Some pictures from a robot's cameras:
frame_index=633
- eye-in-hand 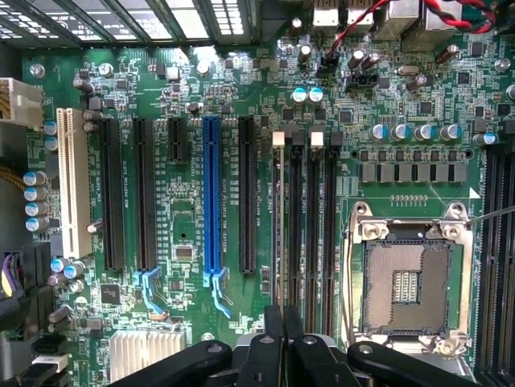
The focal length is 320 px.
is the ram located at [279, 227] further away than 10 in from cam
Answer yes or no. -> no
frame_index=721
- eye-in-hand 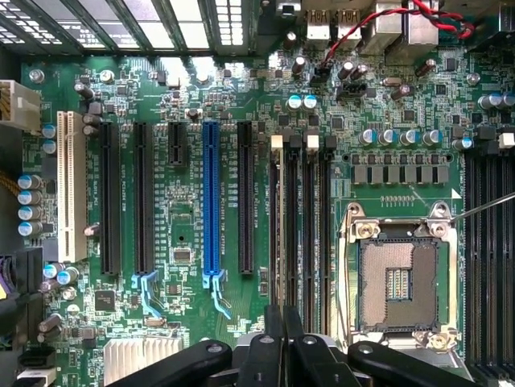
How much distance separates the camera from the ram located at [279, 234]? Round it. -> 8 in
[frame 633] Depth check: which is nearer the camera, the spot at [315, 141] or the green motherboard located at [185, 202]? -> the spot at [315, 141]
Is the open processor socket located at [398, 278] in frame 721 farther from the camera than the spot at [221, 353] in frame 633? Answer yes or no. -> yes
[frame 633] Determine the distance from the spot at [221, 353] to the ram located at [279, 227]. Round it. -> 4 in
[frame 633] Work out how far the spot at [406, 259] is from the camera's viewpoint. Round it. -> 7 in
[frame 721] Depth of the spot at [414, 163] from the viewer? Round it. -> 8 in
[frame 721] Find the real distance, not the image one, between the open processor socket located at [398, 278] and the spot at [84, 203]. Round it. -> 8 in
